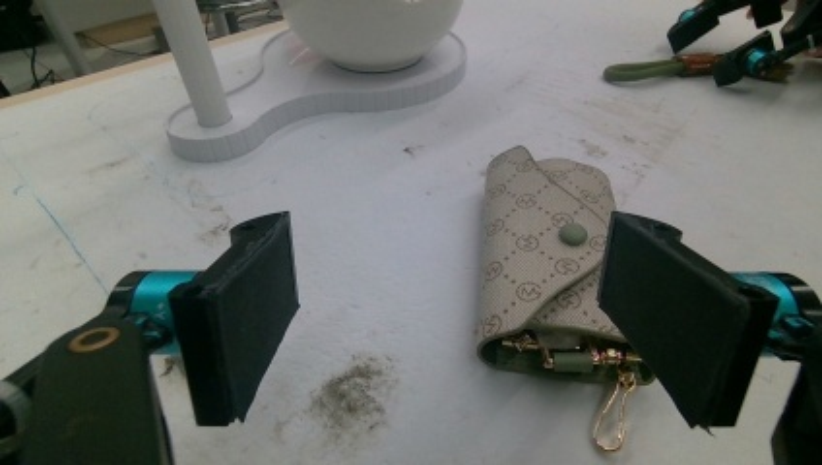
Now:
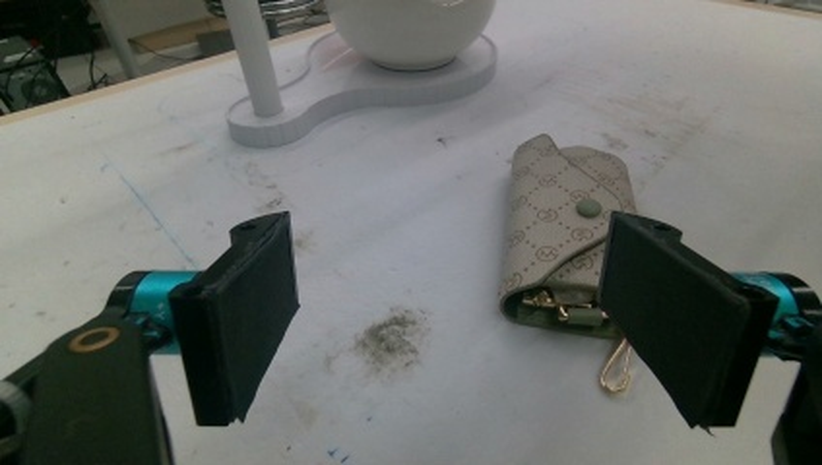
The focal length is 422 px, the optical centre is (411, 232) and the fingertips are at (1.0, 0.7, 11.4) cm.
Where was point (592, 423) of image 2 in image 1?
out of view
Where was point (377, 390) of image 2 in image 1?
[336, 463]
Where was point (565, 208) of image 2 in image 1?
[546, 234]
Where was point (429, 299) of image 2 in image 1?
[396, 342]
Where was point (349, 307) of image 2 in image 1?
[304, 356]
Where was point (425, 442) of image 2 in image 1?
out of view
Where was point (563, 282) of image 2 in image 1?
[548, 324]
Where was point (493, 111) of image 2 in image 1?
[464, 116]
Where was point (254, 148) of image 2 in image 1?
[198, 163]
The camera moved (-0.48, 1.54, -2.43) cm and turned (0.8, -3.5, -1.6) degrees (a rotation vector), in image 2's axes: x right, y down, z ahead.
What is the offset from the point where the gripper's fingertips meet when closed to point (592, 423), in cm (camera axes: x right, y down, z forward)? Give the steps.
Match in image 1: out of view, so can't triangulate
Depth by eye ~ 14.7 cm
Right of the camera = (x - centre x) * depth / focal length = (592 - 411) * 14.7 / 422 = 6.3 cm
Down from the camera = (y - centre y) * depth / focal length = (423 - 232) * 14.7 / 422 = 6.7 cm
Offset = (right, down, depth) - fingertips = (6.3, 6.7, 14.7) - (1.0, 0.7, 11.4) = (5.3, 6.0, 3.3) cm
Would closing now pinch that exact spot? no
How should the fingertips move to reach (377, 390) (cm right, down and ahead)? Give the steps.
Match in image 1: (336, 463)
Lens distortion: small
With the camera's turn undone = (336, 463) rotated by (-0.8, 3.5, 1.6) degrees = (355, 467)
Shift in y = 467 - 390 = 77 px
Pixels from centre = 467 - 232 = 235 px
Depth = (focal length * move down - pixels from centre * move ahead) / shift = (422 * 1.54 - 235 * (-2.43)) / 77 = (649.88 - (-571.05)) / 77 = 1220.93 / 77 = 15.9 cm
Right of the camera = (x - centre x) * depth / focal length = (377 - 411) * 15.9 / 422 = -1.3 cm
Down from the camera = (y - centre y) * depth / focal length = (390 - 232) * 15.9 / 422 = 6.0 cm
Offset = (right, down, depth) - fingertips = (-1.3, 6.0, 15.9) - (1.0, 0.7, 11.4) = (-2.3, 5.3, 4.5) cm
Would closing now pinch that exact spot? no
